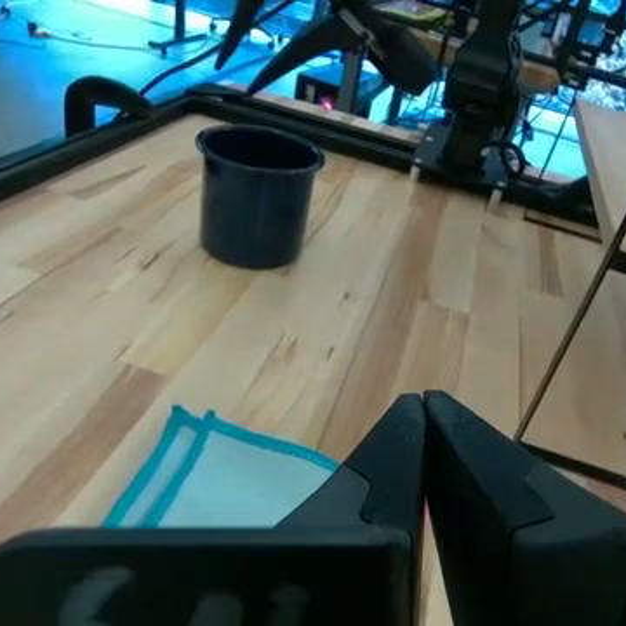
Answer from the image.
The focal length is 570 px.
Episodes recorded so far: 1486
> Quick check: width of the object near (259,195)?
~85 millimetres
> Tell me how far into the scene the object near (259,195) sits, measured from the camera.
~427 millimetres
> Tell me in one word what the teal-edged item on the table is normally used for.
Wiping
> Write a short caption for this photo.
A dark pot and a folded cloth sit on a wooden table between robot arms.
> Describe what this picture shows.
A gripper's dark jaws reach over a wooden tabletop holding a white cloth with teal edging and a dark, round pot, with another robot arm mounted at the far edge.
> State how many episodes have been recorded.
So far, 1486 episodes have been recorded.
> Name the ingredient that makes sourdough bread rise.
A sourdough starter
